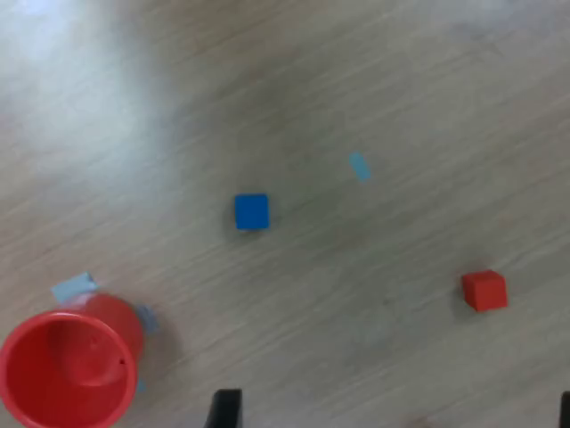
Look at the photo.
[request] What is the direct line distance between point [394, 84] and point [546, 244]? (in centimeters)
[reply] Around 19 centimetres.
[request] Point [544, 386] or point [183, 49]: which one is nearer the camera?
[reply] Point [183, 49].
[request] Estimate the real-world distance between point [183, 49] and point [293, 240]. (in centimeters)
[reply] Around 17 centimetres.
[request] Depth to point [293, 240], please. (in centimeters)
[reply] Around 45 centimetres.
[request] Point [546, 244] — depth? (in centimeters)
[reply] Around 47 centimetres.
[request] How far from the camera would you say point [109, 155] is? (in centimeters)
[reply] Around 43 centimetres.
